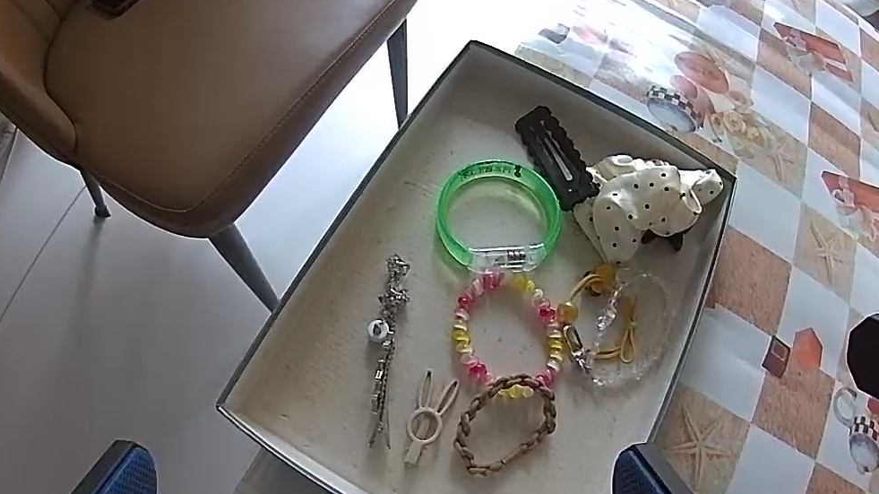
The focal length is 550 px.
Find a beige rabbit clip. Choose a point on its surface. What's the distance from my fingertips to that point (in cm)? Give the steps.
Where the fingertips would meet: at (382, 431), depth ≈ 13.1 cm
Beige rabbit clip: at (424, 425), depth ≈ 30.2 cm
Forward = object depth − fingertip depth = 30.2 − 13.1 = 17.1 cm
Right of the fingertips ≈ 2.3 cm
Down from the fingertips ≈ 4.2 cm
Total distance = √(forward² + right² + down²) = √(17.1² + 2.3² + 4.2²) = 17.8 cm
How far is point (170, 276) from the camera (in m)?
0.974
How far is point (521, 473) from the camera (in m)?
0.293
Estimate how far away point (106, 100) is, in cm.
56.0
